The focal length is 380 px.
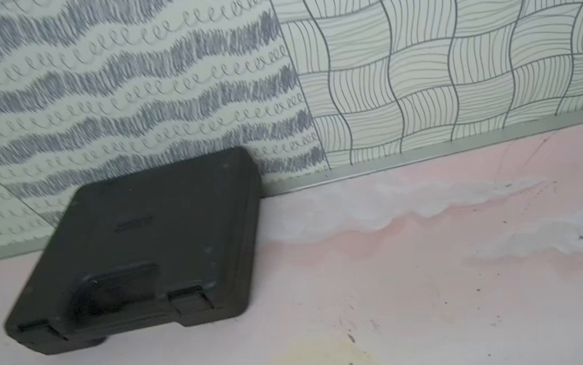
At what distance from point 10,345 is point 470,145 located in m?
0.581

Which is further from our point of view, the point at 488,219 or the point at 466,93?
the point at 466,93

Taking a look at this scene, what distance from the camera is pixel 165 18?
390mm

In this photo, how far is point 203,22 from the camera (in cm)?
38.9

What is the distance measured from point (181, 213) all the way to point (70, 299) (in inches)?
4.93

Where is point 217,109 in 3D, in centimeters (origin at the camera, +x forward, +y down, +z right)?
(45.5, -7.9, -8.1)

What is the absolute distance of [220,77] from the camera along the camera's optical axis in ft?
1.405

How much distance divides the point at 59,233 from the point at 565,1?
60.0cm

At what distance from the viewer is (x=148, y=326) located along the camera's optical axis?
15.68 inches

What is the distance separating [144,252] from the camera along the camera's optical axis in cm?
40.8

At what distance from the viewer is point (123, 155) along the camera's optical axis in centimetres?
50.9

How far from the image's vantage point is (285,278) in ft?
1.333

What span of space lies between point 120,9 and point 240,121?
0.151 meters

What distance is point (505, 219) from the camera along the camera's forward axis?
35.5 centimetres

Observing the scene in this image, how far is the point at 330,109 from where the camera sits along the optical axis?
44.7 centimetres

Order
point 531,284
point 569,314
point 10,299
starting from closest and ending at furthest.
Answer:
1. point 569,314
2. point 531,284
3. point 10,299

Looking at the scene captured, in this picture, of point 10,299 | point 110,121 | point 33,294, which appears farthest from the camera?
point 10,299

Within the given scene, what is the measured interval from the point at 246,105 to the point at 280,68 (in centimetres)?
6.1

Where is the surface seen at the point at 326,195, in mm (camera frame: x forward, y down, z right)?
(464, 15, 46)

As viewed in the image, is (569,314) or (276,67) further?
(276,67)

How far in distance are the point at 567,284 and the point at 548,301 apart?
25 millimetres

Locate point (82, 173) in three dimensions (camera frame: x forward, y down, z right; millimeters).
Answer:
(534, -10, -261)

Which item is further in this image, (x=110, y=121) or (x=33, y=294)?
(x=110, y=121)
